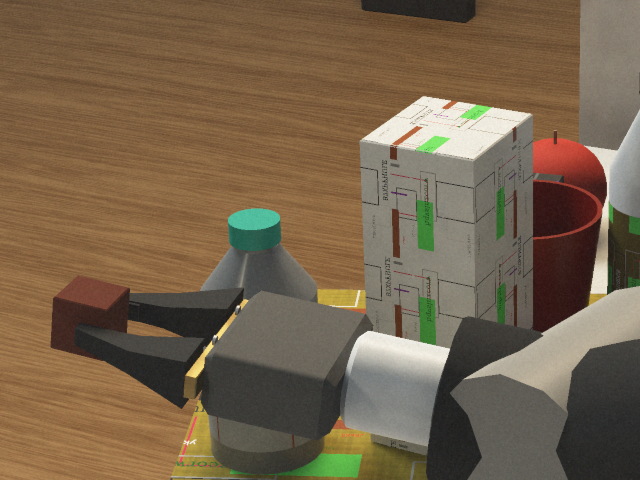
Q1. Estimate depth: the box @ (447, 222). A rough figure will do.
A1. 4 ft

Q2. Estimate depth: the cube @ (87, 310). A rough figure will do.
A2. 3 ft

Q3. Estimate depth: point (38, 22). A rough figure will do.
A3. 15 ft

